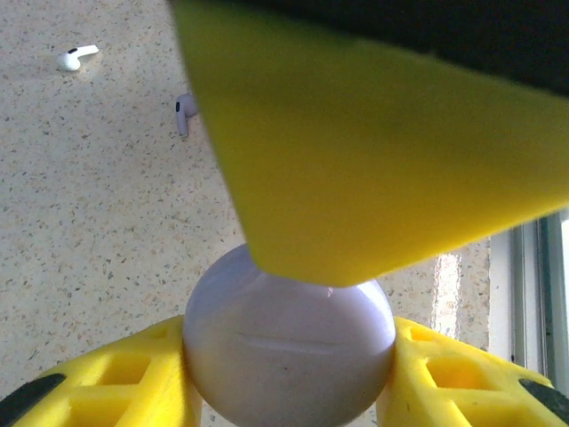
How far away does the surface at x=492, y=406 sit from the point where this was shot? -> 5.3 centimetres
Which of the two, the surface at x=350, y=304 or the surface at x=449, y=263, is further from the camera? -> the surface at x=449, y=263
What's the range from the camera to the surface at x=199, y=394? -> 8.1 centimetres
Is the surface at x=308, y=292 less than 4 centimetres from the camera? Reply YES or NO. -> NO
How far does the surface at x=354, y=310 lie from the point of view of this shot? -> 6.9 centimetres
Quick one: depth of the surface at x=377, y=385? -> 7.2 centimetres
